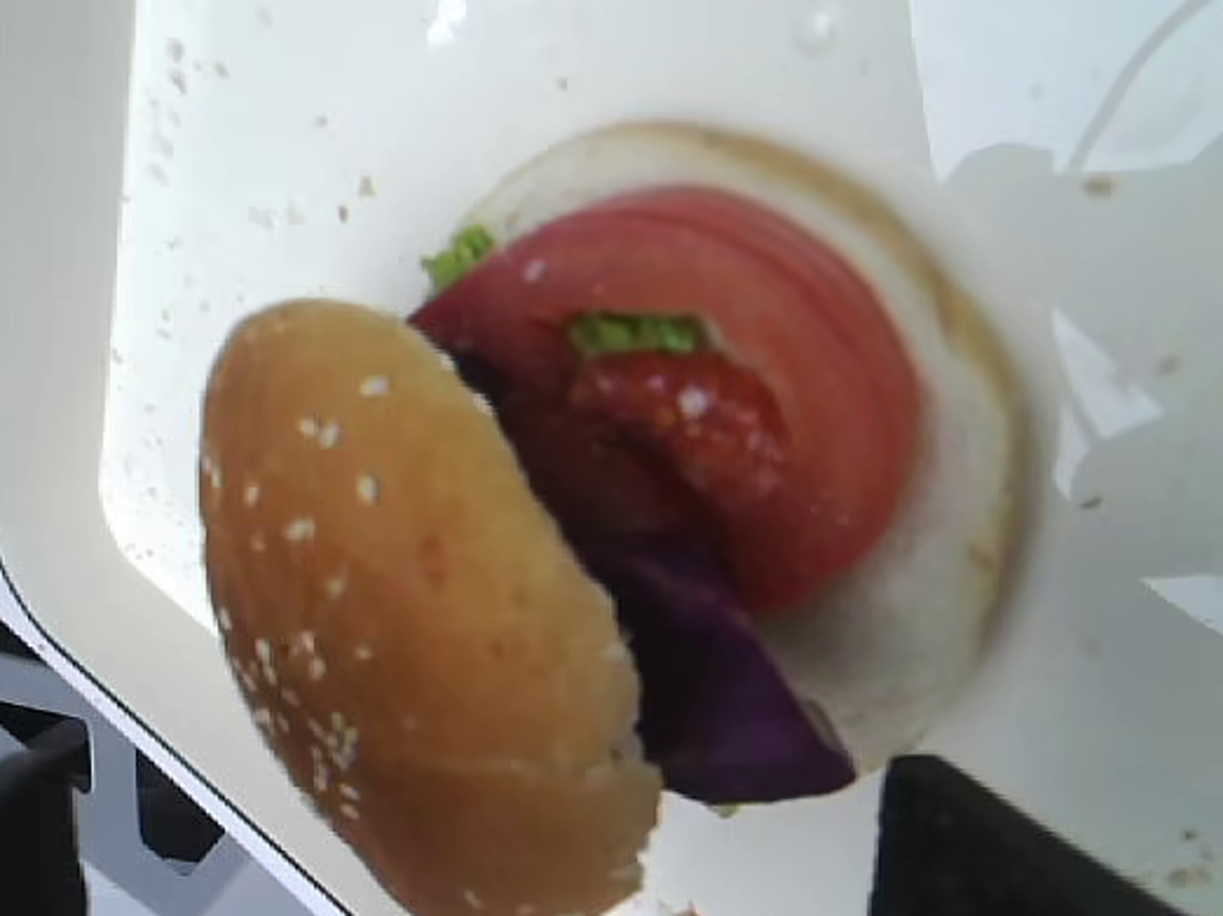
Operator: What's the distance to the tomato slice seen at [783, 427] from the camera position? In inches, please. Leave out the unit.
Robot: 5.3
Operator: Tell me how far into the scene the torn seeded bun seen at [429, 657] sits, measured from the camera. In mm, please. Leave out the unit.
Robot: 118
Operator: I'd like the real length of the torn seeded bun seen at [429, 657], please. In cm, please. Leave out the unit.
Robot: 8.1
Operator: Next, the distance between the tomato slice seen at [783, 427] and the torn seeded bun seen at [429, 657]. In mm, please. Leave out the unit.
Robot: 51
